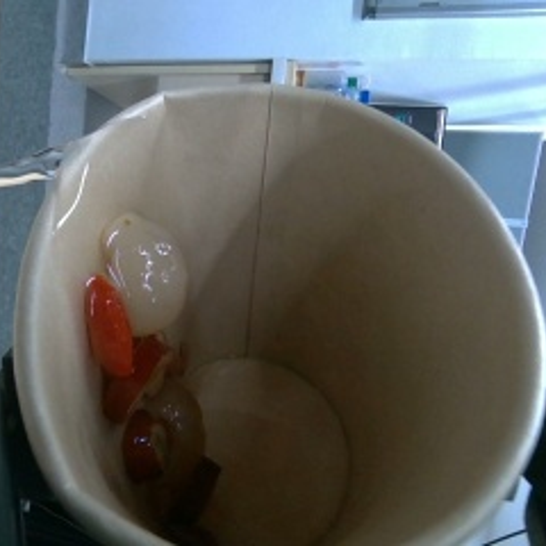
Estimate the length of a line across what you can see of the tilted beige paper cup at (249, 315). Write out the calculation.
True size ≈ 7.6 cm
Opposite edges: (17, 315), (540, 315)
Apparent size = 540 − 17 = 523 px
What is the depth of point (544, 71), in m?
1.29
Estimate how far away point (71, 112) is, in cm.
163.4
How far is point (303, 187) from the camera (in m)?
0.12
